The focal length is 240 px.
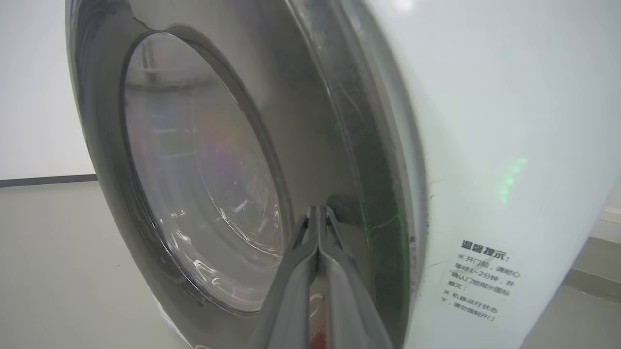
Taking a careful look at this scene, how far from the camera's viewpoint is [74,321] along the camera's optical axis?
1.888 ft

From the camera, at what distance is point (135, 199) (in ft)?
1.05

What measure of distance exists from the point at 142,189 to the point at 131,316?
50.9 centimetres

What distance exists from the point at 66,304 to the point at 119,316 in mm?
177

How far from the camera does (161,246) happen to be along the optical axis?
331 millimetres

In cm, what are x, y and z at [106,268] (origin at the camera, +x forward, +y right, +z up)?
(75.0, -65.7, -31.0)

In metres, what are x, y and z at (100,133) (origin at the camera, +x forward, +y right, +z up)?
(0.271, -0.242, 0.047)

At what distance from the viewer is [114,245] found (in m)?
0.85

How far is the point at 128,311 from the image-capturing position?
0.61 meters

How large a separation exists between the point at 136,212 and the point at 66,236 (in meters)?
0.84

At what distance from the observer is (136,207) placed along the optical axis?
0.32m

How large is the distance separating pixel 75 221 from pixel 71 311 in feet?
1.44

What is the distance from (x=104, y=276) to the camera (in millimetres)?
721

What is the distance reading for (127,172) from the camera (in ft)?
1.00

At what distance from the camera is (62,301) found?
624 mm

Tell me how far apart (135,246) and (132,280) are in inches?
20.83

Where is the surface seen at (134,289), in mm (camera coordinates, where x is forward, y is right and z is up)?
(684, -511, -343)

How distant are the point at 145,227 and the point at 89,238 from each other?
31.30 inches
